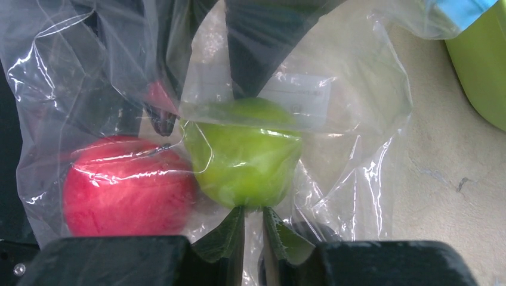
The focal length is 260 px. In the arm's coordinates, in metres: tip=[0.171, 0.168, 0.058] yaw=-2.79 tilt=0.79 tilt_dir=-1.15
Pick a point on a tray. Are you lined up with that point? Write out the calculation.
Tray: at (483, 65)
Where the gripper would land if lowered vertically: (258, 197)
Gap right in the picture ≈ 0.137 m
Gap up in the picture ≈ 0.084 m
Picture right, in the arm's axes = (cos(yaw), sin(yaw)) = (cos(-2.79), sin(-2.79)) = (-0.939, -0.344)
Picture up, in the arm's axes = (-sin(yaw), cos(yaw)) = (0.344, -0.939)
Move = gap right × picture right + gap up × picture up = 0.137 × (-0.939, -0.344) + 0.084 × (0.344, -0.939) = (-0.100, -0.126) m
Goal = tip + move = (0.171, 0.168) + (-0.100, -0.126) = (0.071, 0.042) m
Distance to move = √((-0.100)² + (-0.126)²) = 0.161 m
Lined up (within 0.02 m)? 0.161 ≥ 0.02, so no
